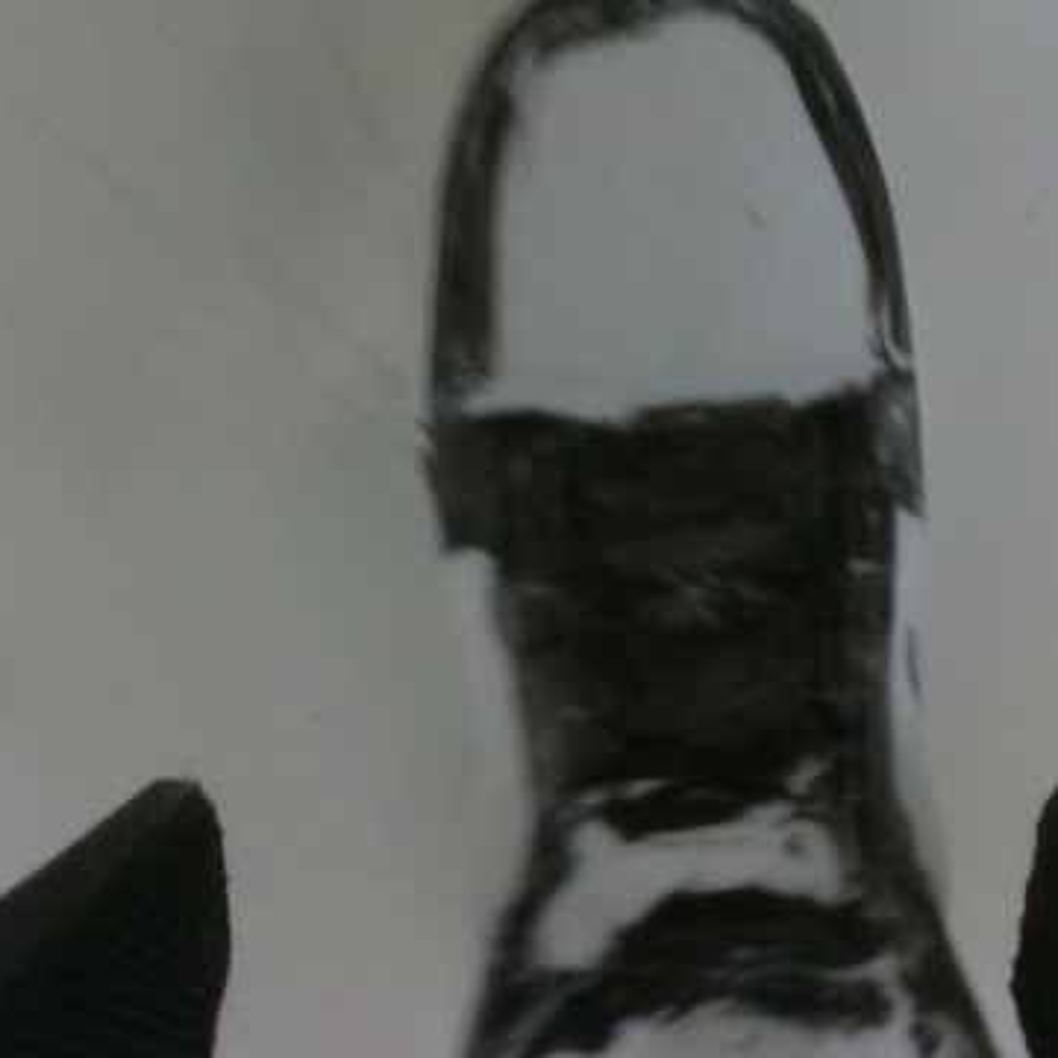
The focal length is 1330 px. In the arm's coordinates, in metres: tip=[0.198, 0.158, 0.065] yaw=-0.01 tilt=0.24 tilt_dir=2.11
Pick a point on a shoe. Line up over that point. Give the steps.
Shoe: pixel (721, 921)
Where the gripper would land: (631, 873)
Gap right in the image ≈ 0.008 m
Gap up in the image ≈ -0.004 m
Image right, in the arm's axes = (cos(yaw), sin(yaw)) = (cos(-0.01), sin(-0.01)) = (1.000, -0.010)
Image up, in the arm's axes = (-sin(yaw), cos(yaw)) = (0.010, 1.000)
Move = gap right × image right + gap up × image up = 0.008 × (1.000, -0.010) + (-0.004) × (0.010, 1.000) = (0.008, -0.004) m
Target = tip + move = (0.198, 0.158) + (0.008, -0.004) = (0.206, 0.154) m
Distance to move = √(0.008² + (-0.004)²) = 0.009 m
Lined up to begin with (within 0.02 m)? 0.009 < 0.02, so yes
